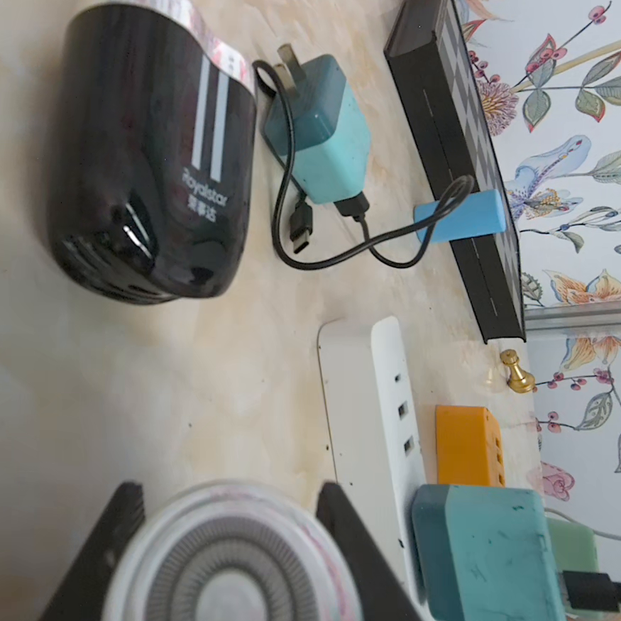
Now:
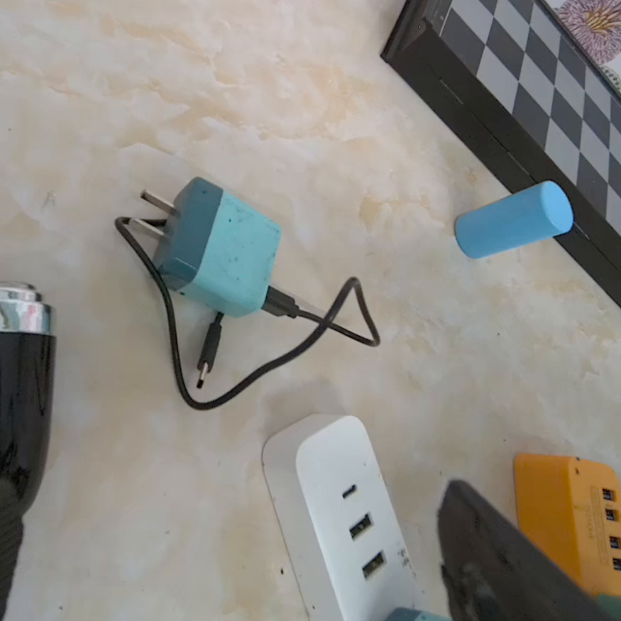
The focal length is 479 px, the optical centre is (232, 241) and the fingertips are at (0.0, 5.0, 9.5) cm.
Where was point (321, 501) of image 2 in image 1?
[383, 377]
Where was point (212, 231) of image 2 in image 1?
[341, 106]
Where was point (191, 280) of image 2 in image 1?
[321, 142]
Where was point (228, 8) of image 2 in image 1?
out of view
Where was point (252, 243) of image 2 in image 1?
[360, 133]
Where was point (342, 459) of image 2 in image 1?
[394, 349]
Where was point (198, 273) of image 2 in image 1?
[331, 137]
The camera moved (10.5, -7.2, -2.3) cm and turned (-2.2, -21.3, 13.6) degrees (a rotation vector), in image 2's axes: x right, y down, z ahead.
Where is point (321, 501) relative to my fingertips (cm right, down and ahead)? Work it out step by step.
Same point in image 1: (383, 377)
Lens distortion: small
With the camera's turn undone = (383, 377) rotated by (2.2, 21.3, -13.6) degrees = (648, 315)
Disparity in x = 648 - 321 = 327 px
Pixels from centre = 648 - 232 = 416 px
Depth = (focal length * move right - pixels from centre * move ahead) / disparity = (479 * 10.5 - 416 * (-2.3)) / 327 = (5029.5 - (-956.8)) / 327 = 5986.3 / 327 = 18.3 cm
Right of the camera ≈ 3.4 cm
Down from the camera ≈ 9.3 cm
From the fingertips = (right, down, depth) - fingertips = (3.4, 9.3, 18.3) - (0.0, 5.0, 9.5) = (3.4, 4.3, 8.8) cm
If I closed now, would that point be between the fingertips? no
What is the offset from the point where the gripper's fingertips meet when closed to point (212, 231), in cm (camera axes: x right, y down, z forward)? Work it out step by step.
Same point in image 1: (341, 106)
Lens distortion: small
With the camera's turn undone = (341, 106) rotated by (2.2, 21.3, -13.6) degrees = (511, 13)
Disparity in x = 511 - 212 = 299 px
Pixels from centre = 511 - 232 = 279 px
Depth = (focal length * move right - pixels from centre * move ahead) / disparity = (479 * 10.5 - 279 * (-2.3)) / 299 = (5029.5 - (-641.7)) / 299 = 5671.2 / 299 = 19.0 cm
Right of the camera = (x - centre x) * depth / focal length = (212 - 232) * 19.0 / 479 = -0.8 cm
Down from the camera = (y - centre y) * depth / focal length = (231 - 241) * 19.0 / 479 = -0.4 cm
From the fingertips = (right, down, depth) - fingertips = (-0.8, -0.4, 19.0) - (0.0, 5.0, 9.5) = (-0.8, -5.4, 9.5) cm
If I closed now, would that point be between the fingertips? no
